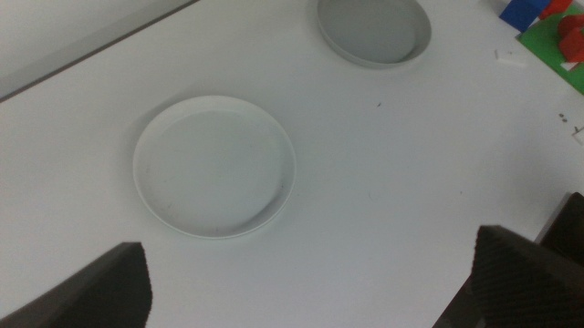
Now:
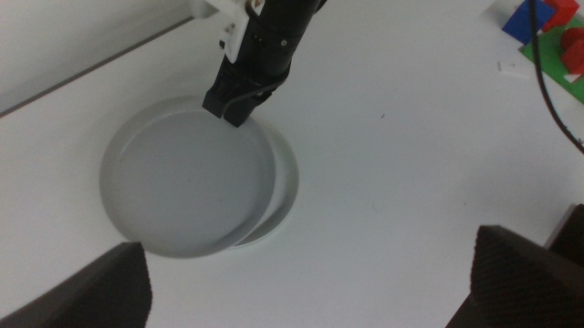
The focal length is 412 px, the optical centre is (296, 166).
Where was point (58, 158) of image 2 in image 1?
[53, 149]
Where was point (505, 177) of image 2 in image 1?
[501, 166]
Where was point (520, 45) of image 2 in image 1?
[517, 32]
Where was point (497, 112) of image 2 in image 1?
[494, 101]
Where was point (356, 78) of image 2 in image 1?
[352, 67]
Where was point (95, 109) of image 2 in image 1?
[89, 100]
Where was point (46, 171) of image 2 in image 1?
[41, 162]
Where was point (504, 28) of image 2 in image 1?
[501, 16]
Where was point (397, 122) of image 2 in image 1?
[393, 111]
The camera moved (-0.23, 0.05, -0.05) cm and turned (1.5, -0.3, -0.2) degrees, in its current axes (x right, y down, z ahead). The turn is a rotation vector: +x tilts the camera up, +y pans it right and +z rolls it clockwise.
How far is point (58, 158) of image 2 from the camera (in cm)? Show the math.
Same point in image 1: (53, 149)
Lens distortion: small
With the camera's turn undone = (53, 149) rotated by (-1.5, 0.3, 0.2) degrees = (56, 159)
Disparity in x = 56 - 58 = -2 px, too small to triangulate
Estimated depth ≈ 48.4 cm
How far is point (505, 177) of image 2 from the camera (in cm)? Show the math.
Same point in image 1: (501, 166)
Lens distortion: small
With the camera's turn undone = (501, 166) rotated by (-1.5, 0.3, 0.2) degrees = (504, 178)
Disparity in x = 504 - 505 = -1 px, too small to triangulate
Estimated depth ≈ 57.4 cm
